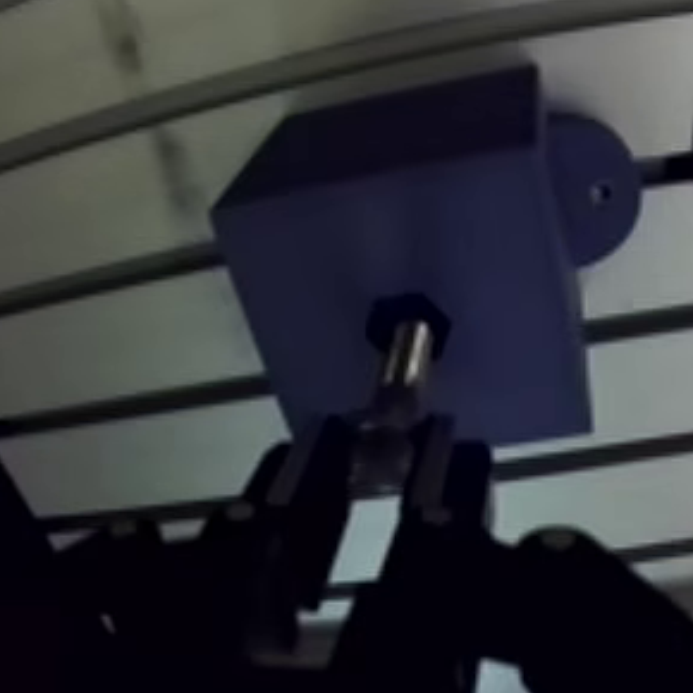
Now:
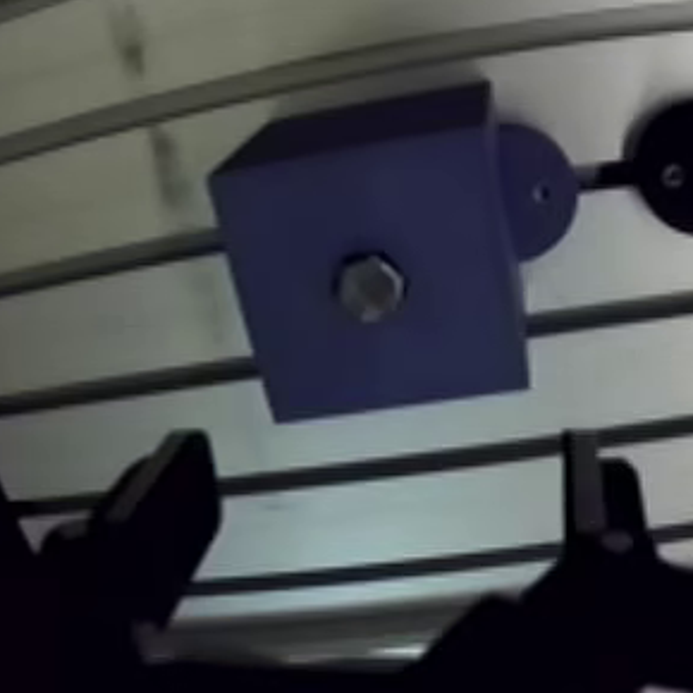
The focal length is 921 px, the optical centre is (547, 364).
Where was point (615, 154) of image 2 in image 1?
[685, 144]
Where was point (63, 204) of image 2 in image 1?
[64, 215]
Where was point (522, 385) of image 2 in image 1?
[585, 423]
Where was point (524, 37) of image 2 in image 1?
[577, 12]
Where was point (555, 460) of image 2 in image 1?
[619, 468]
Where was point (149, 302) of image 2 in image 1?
[167, 316]
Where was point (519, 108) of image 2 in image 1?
[573, 95]
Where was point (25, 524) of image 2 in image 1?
[54, 539]
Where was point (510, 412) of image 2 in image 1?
hidden
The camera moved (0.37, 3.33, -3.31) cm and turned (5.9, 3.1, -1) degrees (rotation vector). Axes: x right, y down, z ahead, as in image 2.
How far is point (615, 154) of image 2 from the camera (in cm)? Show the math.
Same point in image 1: (685, 144)
Lens distortion: small
Without the rotation = (685, 144) rotated by (-5.9, -3.1, 1) degrees = (635, 245)
Shift in y = 245 - 154 = 91 px
Pixels from centre = 245 - 364 = -119 px
Depth = (focal length * move down - pixels from centre * move ahead) / shift = (921 * 3.33 - (-119) * (-3.31)) / 91 = (3066.93 - 393.89) / 91 = 2673.04 / 91 = 29.4 cm
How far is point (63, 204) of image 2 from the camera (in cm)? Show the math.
Same point in image 1: (64, 215)
Lens distortion: too large to triangulate
Depth by eye ~ 29.2 cm
